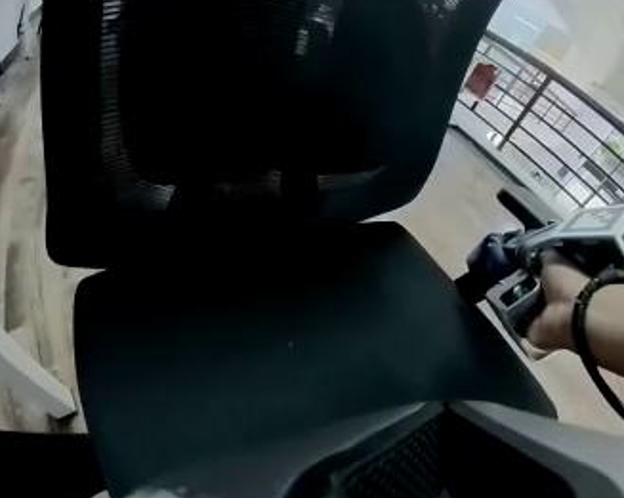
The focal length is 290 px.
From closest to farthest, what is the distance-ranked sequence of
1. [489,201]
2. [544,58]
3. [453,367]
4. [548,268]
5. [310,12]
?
[548,268] < [310,12] < [453,367] < [489,201] < [544,58]

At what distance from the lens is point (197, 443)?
0.771 feet

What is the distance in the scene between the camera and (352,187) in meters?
0.407

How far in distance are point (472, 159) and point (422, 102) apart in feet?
7.418

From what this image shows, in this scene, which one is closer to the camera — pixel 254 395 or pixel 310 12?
pixel 310 12

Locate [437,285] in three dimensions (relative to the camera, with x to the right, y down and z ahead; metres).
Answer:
(0.192, 0.058, 0.419)

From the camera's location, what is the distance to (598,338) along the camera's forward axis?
0.126 metres

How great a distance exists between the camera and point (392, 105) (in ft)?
1.068

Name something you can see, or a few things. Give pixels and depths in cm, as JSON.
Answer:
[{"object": "black office chair", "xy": [271, 332], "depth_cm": 33.1}]

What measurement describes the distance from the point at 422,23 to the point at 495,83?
8.959 feet

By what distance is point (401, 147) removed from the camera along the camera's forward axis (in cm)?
37.6

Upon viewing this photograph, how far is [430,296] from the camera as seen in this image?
0.399 meters

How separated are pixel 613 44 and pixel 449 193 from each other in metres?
4.014

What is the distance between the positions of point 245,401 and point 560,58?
504.6 cm

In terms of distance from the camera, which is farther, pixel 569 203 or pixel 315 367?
pixel 569 203

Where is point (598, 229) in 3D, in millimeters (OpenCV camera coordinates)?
(230, -20, 158)

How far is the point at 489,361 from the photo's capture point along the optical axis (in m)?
0.328

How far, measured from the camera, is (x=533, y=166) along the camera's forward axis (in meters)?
2.105
